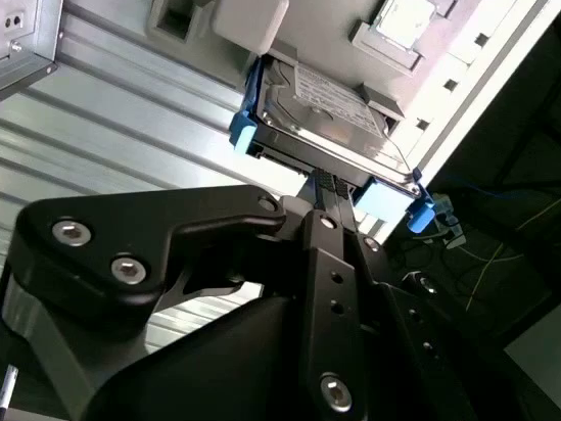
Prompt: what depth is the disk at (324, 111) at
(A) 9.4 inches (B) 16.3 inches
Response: (A) 9.4 inches

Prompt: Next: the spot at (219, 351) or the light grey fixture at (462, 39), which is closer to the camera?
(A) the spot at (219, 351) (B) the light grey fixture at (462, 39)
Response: (A) the spot at (219, 351)

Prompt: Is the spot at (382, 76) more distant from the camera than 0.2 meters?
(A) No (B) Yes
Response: (B) Yes

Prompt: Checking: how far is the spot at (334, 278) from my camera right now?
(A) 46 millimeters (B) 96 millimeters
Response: (B) 96 millimeters

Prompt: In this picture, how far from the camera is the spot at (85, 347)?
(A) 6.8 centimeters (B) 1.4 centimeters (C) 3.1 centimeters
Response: (A) 6.8 centimeters

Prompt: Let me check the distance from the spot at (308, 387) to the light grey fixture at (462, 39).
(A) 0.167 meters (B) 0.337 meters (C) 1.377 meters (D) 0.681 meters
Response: (B) 0.337 meters

